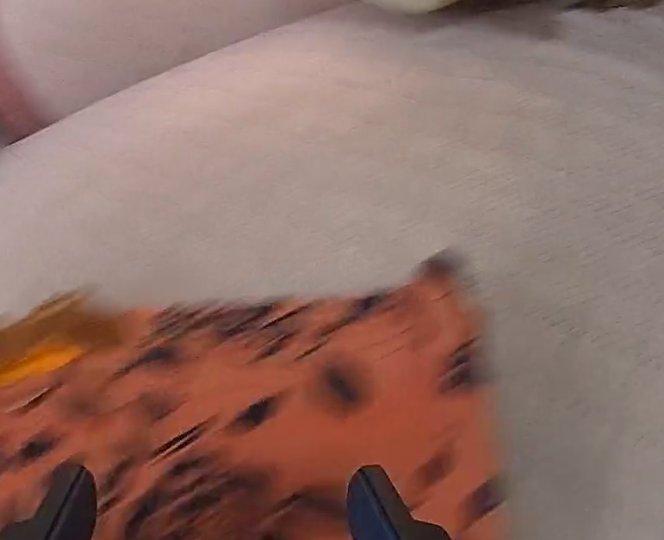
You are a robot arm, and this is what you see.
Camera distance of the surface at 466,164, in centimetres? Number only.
31.6
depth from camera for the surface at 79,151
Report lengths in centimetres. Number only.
47.7
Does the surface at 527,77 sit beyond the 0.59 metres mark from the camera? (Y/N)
N
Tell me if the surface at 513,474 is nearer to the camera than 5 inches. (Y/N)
N
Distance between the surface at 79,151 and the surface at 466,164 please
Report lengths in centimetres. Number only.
36.9
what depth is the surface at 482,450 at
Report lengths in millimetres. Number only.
179
